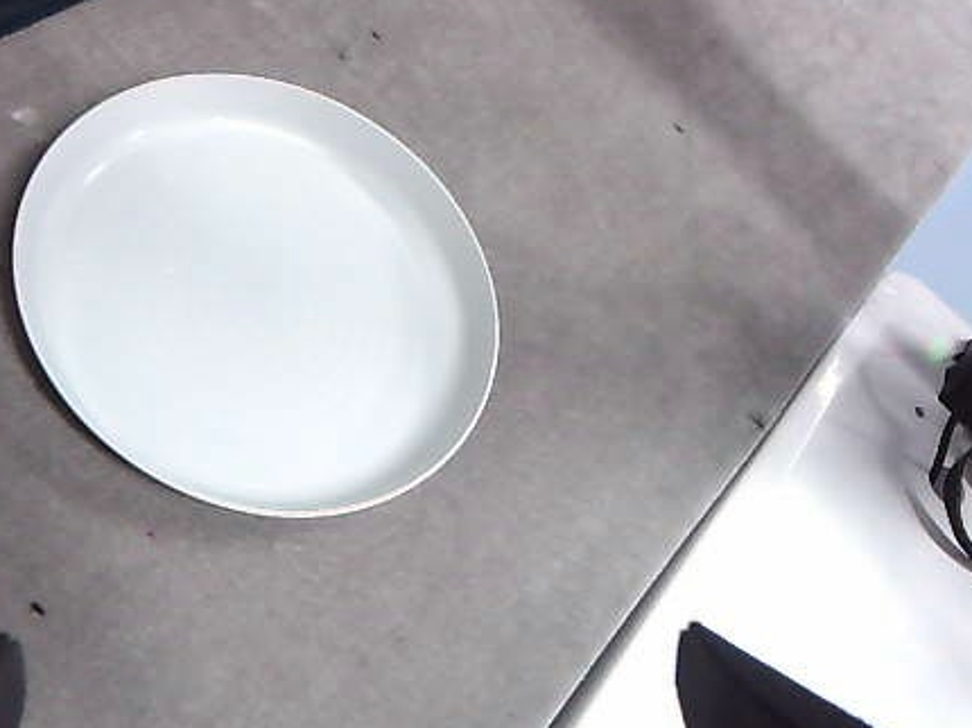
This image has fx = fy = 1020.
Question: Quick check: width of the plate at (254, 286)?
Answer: roughly 18.8 centimetres

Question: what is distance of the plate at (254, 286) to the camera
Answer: Depth: 39.7 centimetres.

